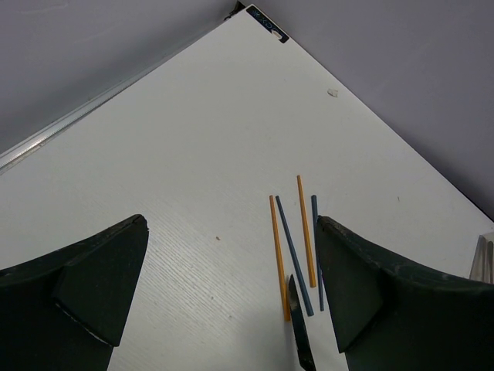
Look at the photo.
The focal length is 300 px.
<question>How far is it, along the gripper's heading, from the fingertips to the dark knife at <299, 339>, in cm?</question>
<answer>2.0</answer>
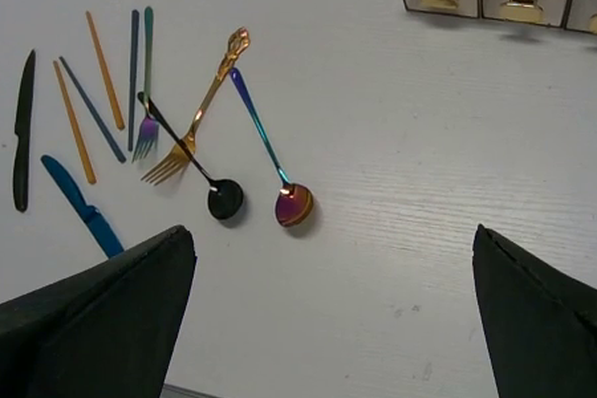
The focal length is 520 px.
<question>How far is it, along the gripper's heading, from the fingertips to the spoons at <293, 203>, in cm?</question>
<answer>20.2</answer>
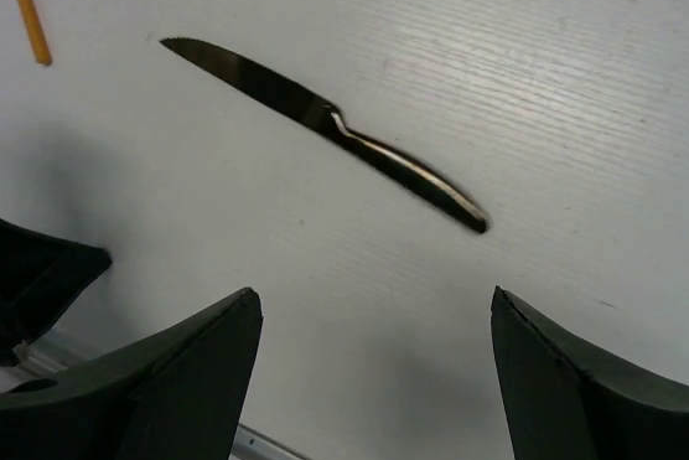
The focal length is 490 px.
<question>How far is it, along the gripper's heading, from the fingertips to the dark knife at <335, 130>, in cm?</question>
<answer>13.8</answer>
